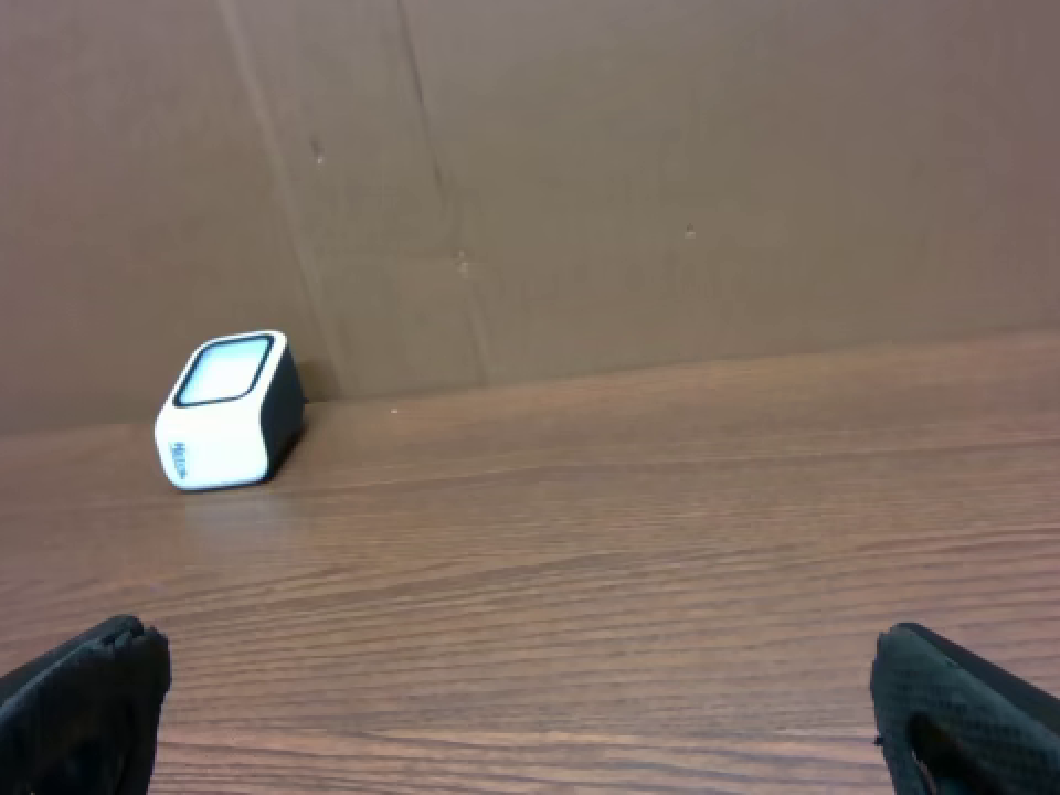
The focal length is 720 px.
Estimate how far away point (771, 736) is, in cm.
28.6
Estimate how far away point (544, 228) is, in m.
0.60
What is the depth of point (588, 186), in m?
0.58
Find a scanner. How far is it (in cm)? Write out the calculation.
Location: (230, 409)
Edge pixels: (156, 424), (304, 399)
Size in the image = sqrt((304 - 156)^2 + (424 - 399)^2) = 150 px
Physical size ≈ 11.9 cm
Depth = focal length * physical size / size in the image = 720 * 11.9 / 150 = 57.1 cm
